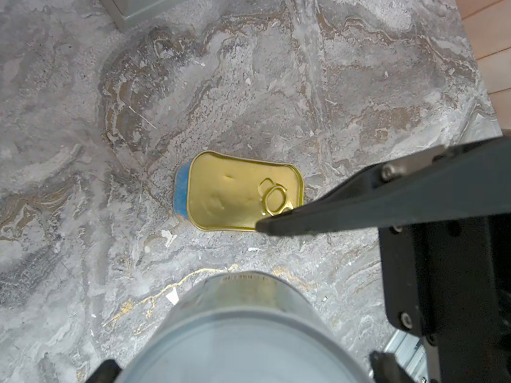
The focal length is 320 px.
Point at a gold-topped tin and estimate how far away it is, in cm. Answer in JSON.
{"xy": [239, 190], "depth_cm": 24.8}
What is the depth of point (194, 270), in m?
0.279
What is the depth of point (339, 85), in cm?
36.2
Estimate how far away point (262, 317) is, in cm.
7.8
